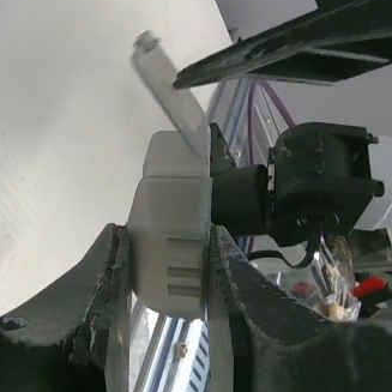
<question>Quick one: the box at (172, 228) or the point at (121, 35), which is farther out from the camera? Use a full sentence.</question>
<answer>When the point at (121, 35) and the box at (172, 228) are compared by camera distance, the farther is the point at (121, 35).</answer>
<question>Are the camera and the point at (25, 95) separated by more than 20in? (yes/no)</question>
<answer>no</answer>
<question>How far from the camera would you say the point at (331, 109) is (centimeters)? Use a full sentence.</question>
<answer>The distance from the camera to the point at (331, 109) is 69.0cm.</answer>
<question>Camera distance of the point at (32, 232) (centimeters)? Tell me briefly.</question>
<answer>The point at (32, 232) lies at roughly 24.7cm from the camera.</answer>
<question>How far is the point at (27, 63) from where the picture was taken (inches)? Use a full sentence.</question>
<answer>The camera sees the point at (27, 63) at a depth of 10.3in.</answer>
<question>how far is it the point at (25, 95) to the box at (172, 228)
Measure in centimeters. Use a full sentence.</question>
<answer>The distance separating the point at (25, 95) and the box at (172, 228) is roughly 17.1cm.</answer>
